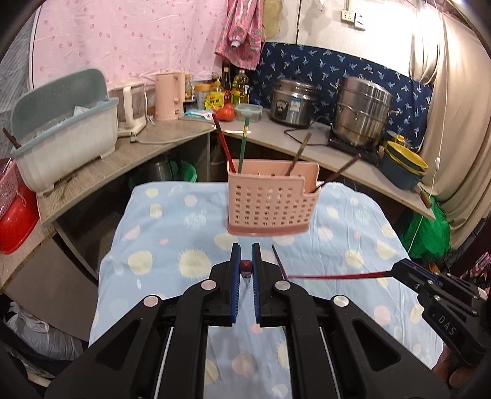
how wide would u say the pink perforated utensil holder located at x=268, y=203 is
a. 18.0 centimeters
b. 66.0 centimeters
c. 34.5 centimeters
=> a
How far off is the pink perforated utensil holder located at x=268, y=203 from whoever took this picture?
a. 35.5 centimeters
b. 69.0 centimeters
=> a
